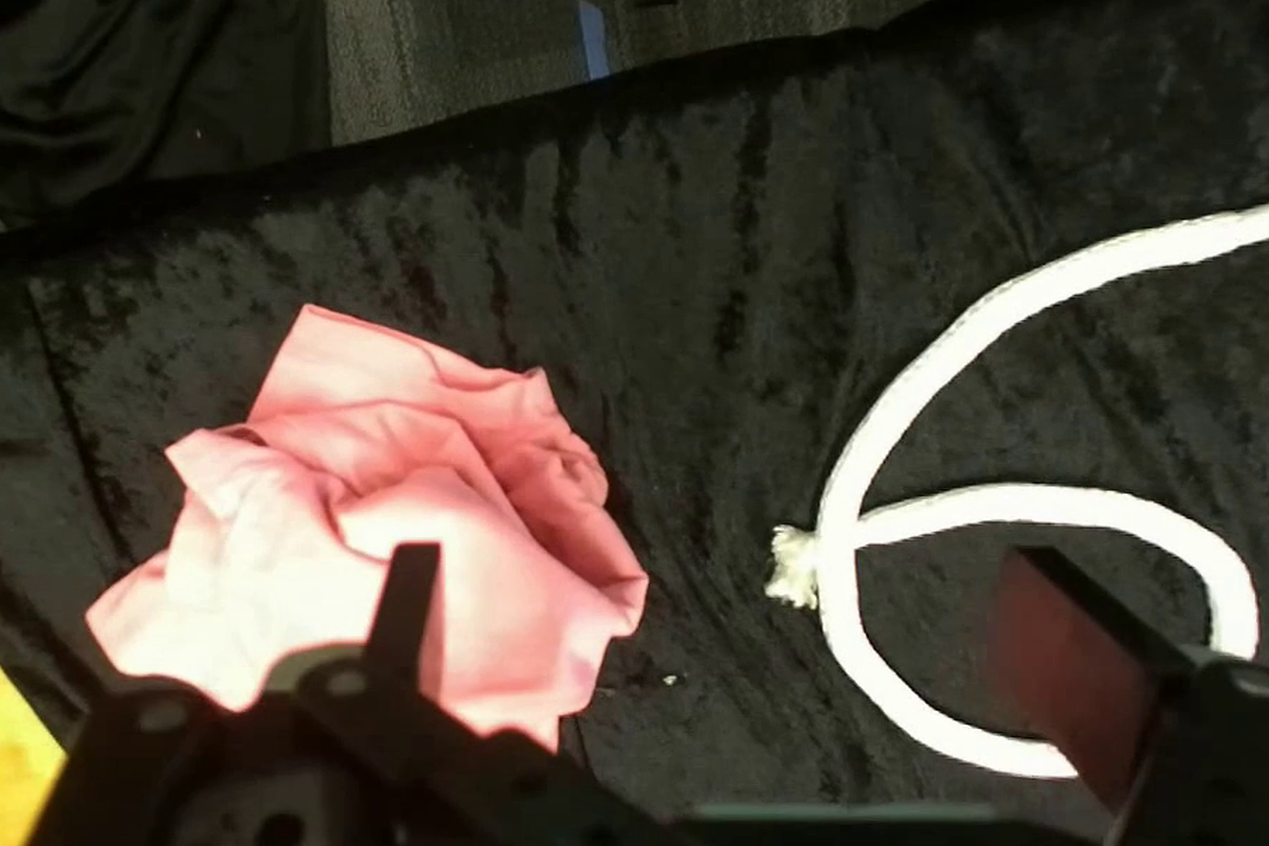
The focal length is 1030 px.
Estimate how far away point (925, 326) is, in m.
0.366
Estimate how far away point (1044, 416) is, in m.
0.374
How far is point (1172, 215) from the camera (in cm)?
34.9
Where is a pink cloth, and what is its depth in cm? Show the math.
Position in the image: (402, 446)
Edges: (185, 482), (641, 612)
Span in the image = √((641 - 185)² + (612 - 482)²) = 474 px
Real span ≈ 16.2 cm
Depth = focal length × real span / span in the image = 1030 × 16.2 / 474 = 35.2 cm
